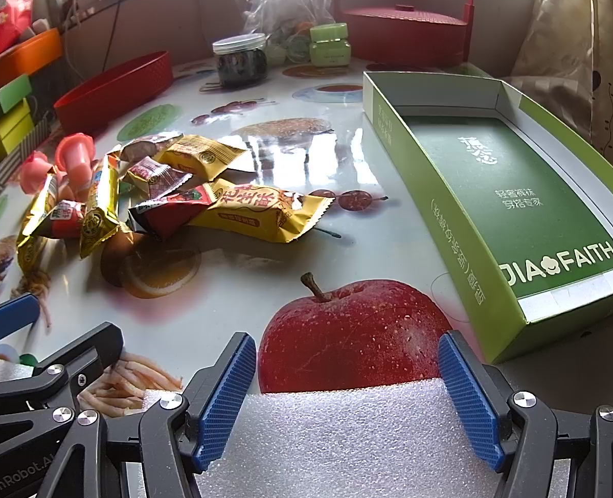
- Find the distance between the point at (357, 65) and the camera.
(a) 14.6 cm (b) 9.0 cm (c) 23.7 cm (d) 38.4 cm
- d
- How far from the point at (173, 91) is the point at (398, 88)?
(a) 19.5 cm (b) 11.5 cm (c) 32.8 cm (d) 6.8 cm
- c
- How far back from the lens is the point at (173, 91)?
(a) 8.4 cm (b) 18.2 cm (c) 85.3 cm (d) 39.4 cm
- d
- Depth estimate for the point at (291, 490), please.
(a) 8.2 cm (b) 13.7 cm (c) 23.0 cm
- a
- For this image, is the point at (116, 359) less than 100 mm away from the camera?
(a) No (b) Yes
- a
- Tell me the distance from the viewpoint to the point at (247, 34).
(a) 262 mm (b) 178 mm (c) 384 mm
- c
